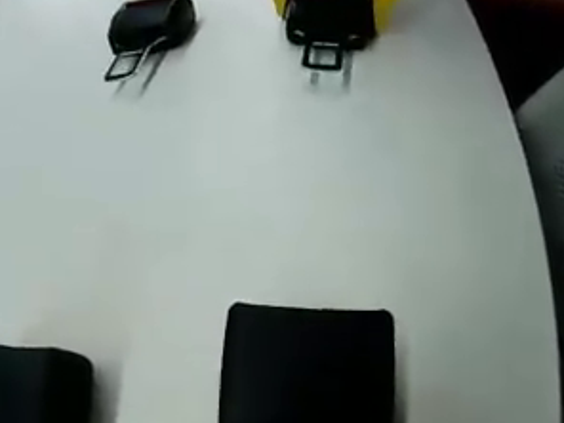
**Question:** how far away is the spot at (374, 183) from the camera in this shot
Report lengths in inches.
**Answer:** 6.9

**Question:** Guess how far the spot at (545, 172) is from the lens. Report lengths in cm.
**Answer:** 18.6

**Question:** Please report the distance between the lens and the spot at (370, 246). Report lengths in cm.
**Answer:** 15.8

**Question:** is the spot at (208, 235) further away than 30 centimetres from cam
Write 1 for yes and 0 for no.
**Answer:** 0

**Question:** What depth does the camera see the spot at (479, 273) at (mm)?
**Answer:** 149

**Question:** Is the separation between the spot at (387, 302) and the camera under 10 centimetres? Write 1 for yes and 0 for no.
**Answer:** 0

